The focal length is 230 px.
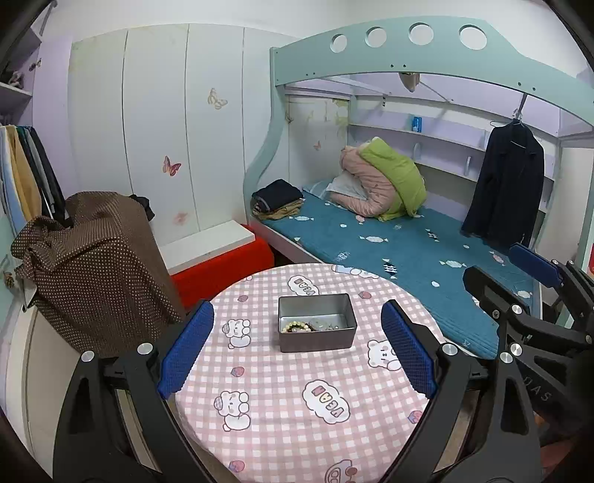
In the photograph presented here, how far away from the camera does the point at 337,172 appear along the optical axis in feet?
7.041

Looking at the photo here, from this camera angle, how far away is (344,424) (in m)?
0.272

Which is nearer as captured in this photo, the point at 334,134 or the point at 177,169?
the point at 177,169

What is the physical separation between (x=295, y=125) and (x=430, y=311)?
157.2 centimetres

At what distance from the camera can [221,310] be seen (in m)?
0.500

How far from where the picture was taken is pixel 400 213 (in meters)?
1.539

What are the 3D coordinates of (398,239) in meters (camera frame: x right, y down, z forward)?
(0.616, 0.003, 1.293)

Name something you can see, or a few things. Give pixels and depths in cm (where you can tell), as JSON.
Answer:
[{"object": "grey metal tin", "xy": [316, 322], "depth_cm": 46.5}, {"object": "beaded bracelet", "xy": [296, 327]}, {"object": "round table", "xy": [297, 409], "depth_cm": 30.2}]

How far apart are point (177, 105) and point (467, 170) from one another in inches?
79.14

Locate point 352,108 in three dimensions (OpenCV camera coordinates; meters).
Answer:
(0.539, -1.265, 1.909)

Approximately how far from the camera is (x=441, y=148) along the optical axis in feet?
4.647

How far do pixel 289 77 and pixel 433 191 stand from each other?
4.678 feet

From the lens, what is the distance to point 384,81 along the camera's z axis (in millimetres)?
1559

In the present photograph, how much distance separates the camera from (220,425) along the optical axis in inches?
10.42

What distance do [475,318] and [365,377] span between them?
0.729m

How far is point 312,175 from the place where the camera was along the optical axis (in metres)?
1.965

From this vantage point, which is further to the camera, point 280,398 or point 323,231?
point 323,231

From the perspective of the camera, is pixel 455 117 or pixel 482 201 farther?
pixel 455 117
